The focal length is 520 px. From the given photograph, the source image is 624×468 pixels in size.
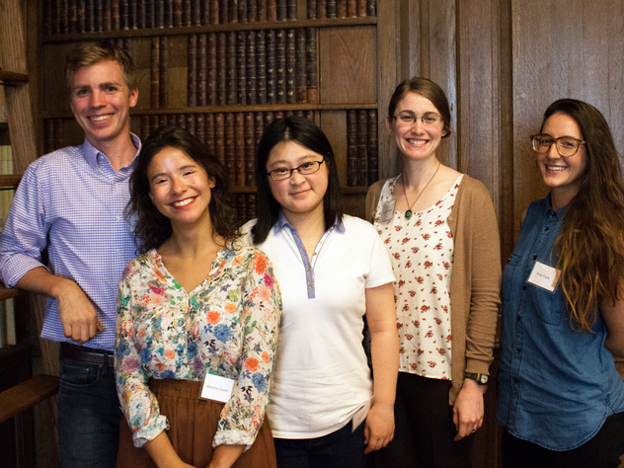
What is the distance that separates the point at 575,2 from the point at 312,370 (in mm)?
1904

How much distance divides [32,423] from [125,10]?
85.1 inches

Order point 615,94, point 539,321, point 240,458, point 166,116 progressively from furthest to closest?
point 166,116, point 615,94, point 539,321, point 240,458

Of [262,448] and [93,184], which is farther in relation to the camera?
[93,184]

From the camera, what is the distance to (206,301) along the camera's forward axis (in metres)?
1.39

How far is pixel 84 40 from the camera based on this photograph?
2.62 m

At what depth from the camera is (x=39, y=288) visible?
5.51ft

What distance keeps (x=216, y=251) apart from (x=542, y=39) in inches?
67.1

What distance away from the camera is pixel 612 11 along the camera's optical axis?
85.9 inches

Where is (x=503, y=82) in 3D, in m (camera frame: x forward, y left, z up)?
(2.31, -0.85, 0.67)

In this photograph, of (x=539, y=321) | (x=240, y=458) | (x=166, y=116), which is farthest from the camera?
(x=166, y=116)

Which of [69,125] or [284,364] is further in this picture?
[69,125]

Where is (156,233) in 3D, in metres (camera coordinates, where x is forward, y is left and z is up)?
(1.60, 0.47, 0.00)

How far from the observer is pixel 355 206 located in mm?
2511

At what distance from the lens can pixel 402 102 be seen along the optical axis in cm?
183

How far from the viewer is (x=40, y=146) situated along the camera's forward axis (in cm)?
271

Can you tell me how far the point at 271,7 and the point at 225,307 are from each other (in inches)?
65.0

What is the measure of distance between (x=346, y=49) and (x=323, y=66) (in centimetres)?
13

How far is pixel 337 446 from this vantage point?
1.51 m

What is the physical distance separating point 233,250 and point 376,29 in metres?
1.44

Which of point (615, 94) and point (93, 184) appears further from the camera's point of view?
point (615, 94)

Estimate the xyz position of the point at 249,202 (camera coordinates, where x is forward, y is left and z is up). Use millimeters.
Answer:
(2571, 307, 152)

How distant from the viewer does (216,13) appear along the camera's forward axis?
2.49m
